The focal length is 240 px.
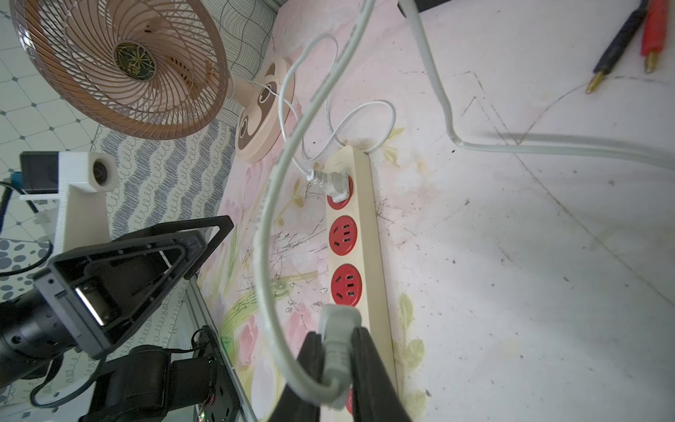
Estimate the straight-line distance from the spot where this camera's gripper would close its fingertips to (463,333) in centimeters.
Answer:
12.3

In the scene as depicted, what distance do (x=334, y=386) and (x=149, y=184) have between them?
659 millimetres

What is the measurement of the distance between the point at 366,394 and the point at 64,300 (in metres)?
0.19

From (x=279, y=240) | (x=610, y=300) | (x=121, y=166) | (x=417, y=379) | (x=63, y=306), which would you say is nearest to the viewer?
(x=610, y=300)

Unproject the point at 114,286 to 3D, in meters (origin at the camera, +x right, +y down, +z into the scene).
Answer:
(-0.150, 0.051, 0.161)

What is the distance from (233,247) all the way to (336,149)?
31.6 cm

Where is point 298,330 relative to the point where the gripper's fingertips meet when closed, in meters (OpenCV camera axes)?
(-0.045, 0.093, 0.199)

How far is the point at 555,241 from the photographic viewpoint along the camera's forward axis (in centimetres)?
14.6

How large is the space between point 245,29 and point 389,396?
2.560ft

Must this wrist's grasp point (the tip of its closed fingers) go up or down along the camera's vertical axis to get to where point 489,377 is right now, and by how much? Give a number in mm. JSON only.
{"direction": "down", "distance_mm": 54}

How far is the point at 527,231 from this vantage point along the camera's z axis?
0.16m

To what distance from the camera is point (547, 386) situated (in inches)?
5.30

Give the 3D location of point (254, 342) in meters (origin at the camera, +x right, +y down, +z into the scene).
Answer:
(-0.120, 0.192, 0.358)

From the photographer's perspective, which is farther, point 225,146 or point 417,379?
point 225,146

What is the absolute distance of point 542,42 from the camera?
175mm

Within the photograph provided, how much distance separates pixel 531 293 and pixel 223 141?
685 millimetres

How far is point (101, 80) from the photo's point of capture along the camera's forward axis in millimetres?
339

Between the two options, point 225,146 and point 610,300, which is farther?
point 225,146

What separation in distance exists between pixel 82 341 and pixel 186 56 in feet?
1.20

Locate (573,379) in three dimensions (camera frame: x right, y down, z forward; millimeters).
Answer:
(130, 88, 129)

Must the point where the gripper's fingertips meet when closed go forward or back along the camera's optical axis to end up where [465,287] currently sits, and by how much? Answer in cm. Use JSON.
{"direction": "forward", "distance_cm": 8.0}

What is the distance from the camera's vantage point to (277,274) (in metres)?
0.35

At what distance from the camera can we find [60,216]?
0.18 m

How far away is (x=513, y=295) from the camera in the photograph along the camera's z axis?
15.4cm

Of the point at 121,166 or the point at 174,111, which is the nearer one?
the point at 174,111

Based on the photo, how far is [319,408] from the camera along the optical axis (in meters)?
0.07

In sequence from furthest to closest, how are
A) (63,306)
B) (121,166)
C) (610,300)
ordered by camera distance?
(121,166) → (63,306) → (610,300)
